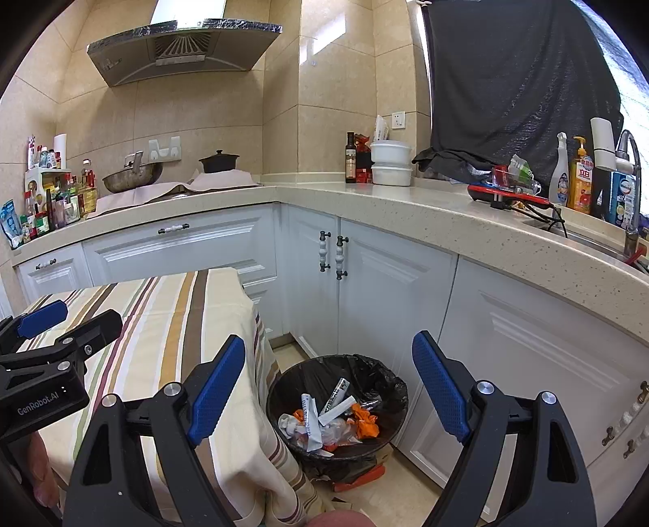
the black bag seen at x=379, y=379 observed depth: 49.8 centimeters
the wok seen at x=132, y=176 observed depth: 71.2 centimeters
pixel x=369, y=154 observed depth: 101.8 centimeters
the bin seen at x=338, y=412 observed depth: 46.4 centimeters
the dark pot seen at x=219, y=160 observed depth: 96.6 centimeters
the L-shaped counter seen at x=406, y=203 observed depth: 39.9 centimeters
